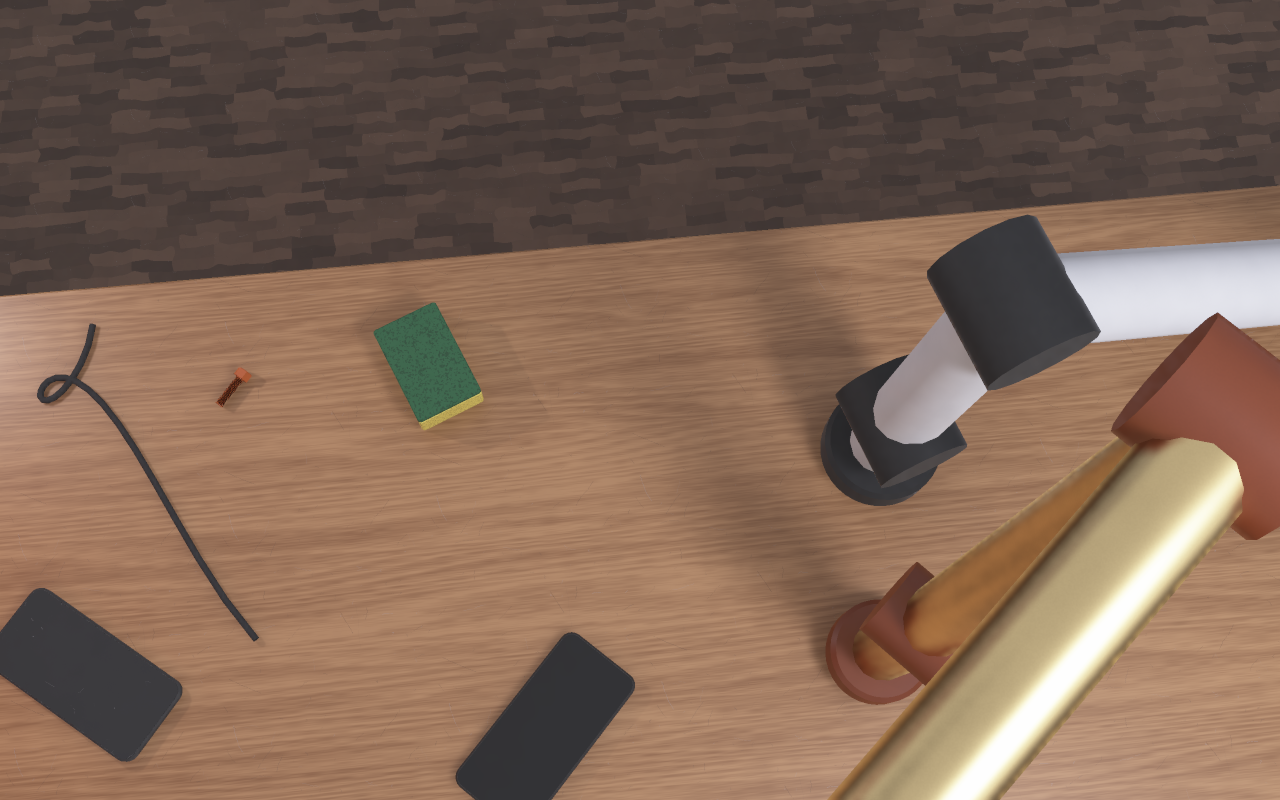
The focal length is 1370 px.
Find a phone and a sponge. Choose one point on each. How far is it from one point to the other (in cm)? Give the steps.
Phone: at (547, 725), depth ~ 112.6 cm
Sponge: at (429, 366), depth ~ 118.0 cm
Gap across the image ~ 31.5 cm
Depth gap = 118.0 - 112.6 = 5.4 cm
Total distance = sqrt(gap across the image**2 + depth gap**2) = sqrt(31.5**2 + 5.4**2) = 32.0 cm
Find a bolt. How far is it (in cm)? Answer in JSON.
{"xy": [234, 385], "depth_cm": 119.8}
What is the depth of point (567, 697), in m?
1.132
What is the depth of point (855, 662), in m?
1.118
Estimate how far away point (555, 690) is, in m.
1.134
